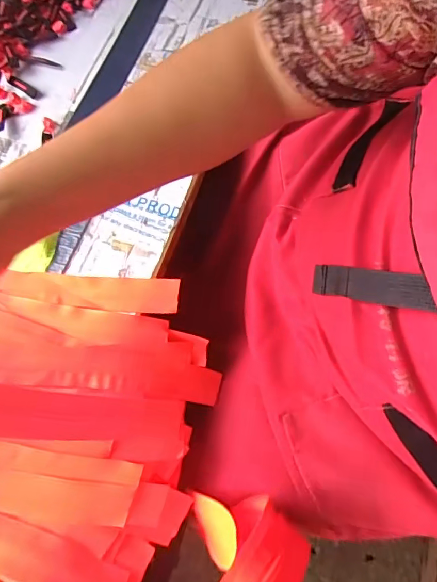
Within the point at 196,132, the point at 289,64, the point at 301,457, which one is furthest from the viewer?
the point at 301,457

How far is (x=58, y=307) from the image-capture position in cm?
42.1

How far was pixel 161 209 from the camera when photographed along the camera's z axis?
438 millimetres

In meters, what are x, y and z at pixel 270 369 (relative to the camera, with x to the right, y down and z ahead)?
(0.054, 0.074, 0.424)

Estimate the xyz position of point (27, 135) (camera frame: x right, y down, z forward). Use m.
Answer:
(-0.219, -0.183, 0.481)

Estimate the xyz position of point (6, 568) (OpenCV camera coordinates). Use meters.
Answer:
(-0.150, 0.196, 0.357)

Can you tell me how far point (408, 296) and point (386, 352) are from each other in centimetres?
5.4

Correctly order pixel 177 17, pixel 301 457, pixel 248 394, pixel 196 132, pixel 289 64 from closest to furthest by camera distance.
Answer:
pixel 289 64
pixel 196 132
pixel 301 457
pixel 248 394
pixel 177 17

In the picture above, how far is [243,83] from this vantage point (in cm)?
27.4

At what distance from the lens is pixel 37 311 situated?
41.8cm

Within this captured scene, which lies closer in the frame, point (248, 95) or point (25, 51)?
point (248, 95)

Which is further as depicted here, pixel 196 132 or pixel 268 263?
pixel 268 263

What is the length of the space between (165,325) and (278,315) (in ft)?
0.368

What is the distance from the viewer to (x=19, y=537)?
370 mm

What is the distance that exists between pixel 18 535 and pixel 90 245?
0.798ft

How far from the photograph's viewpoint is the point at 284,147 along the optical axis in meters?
0.447

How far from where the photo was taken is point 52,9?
499 millimetres

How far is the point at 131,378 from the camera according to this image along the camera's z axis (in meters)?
0.400

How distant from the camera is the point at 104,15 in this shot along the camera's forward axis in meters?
0.513

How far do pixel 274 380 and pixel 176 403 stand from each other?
3.73 inches

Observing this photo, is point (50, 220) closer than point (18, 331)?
Yes

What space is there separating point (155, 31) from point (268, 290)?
0.360 meters

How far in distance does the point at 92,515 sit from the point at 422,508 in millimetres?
279
